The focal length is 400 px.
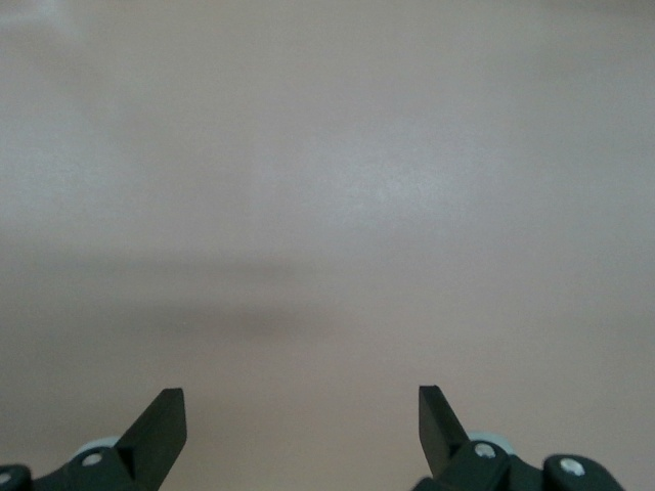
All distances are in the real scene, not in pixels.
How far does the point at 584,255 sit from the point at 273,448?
59.1 centimetres

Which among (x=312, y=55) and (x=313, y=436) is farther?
(x=313, y=436)

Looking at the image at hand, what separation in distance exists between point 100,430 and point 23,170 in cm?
42.5

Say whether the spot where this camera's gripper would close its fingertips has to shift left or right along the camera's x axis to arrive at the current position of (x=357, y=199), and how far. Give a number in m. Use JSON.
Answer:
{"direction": "right", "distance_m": 0.053}

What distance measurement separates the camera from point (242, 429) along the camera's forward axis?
0.640 meters

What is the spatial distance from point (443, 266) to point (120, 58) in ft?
1.919

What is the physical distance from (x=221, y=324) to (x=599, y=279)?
60.8 cm

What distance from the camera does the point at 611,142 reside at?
0.611 metres

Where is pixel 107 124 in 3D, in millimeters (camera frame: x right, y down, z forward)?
(-336, -186, 594)

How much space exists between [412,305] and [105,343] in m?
0.489

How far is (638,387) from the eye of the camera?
2.126 feet

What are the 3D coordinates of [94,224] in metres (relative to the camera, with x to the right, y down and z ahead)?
(-0.363, -0.035, 0.605)

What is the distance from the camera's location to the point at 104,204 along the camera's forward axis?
1.980 feet

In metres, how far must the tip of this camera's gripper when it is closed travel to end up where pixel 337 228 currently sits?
0.461

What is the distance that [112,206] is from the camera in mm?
604

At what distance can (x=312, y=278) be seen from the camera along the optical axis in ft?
2.040

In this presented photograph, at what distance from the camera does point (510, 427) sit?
65.1cm

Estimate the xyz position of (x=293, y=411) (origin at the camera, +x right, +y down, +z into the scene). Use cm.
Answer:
(-6.0, 26.7, 63.9)

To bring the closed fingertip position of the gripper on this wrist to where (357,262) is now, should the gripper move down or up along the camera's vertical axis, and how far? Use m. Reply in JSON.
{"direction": "up", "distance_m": 0.036}

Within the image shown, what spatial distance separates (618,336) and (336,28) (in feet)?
2.175

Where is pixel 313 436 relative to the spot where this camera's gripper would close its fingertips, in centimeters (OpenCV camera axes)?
(-1.6, 25.0, 48.0)

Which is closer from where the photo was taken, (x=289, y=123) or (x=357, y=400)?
(x=289, y=123)

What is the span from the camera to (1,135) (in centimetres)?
59.0

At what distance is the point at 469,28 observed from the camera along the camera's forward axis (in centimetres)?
59.4
